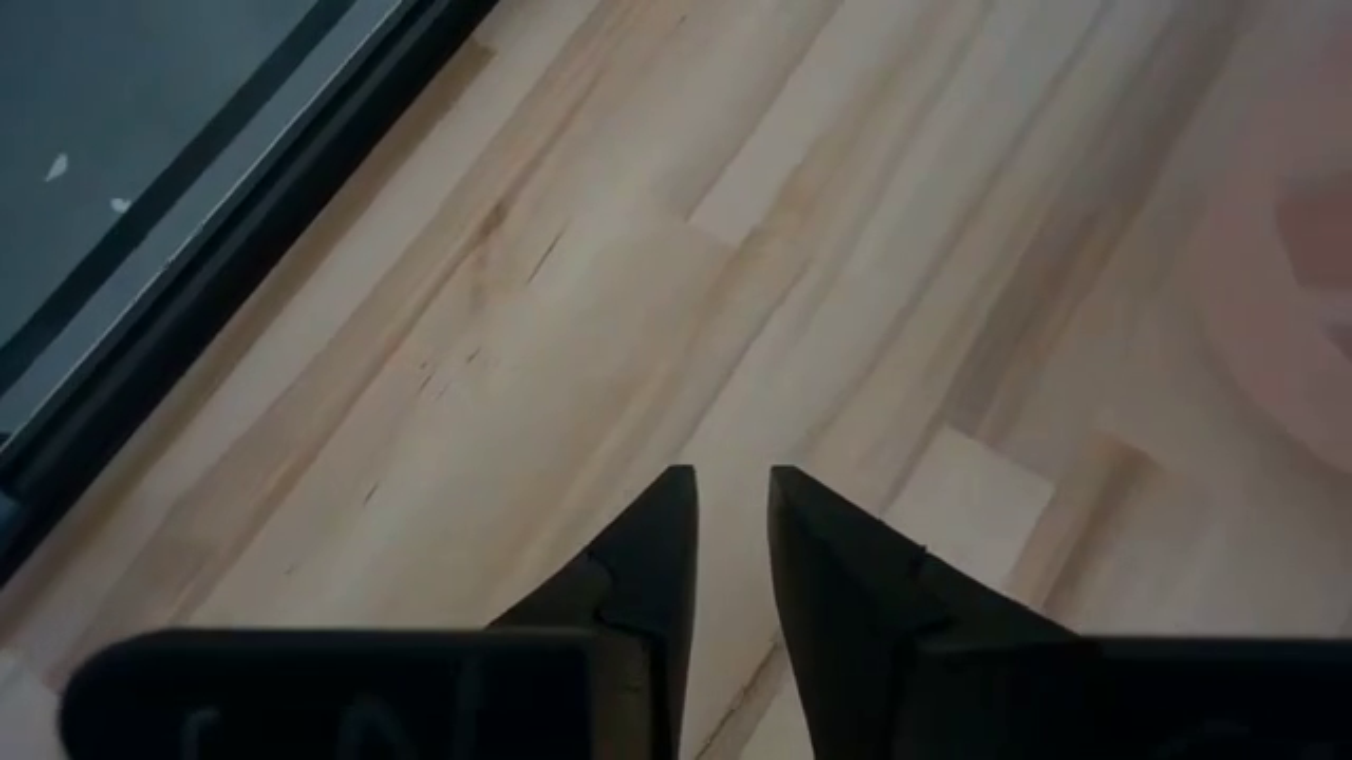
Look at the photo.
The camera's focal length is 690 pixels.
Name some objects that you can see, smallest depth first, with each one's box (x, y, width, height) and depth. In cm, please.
1. black metal frame: [0, 0, 496, 583]; 23.8 cm
2. pink plate: [1189, 30, 163, 443]; 24.3 cm
3. black metal frame: [0, 0, 355, 395]; 25.0 cm

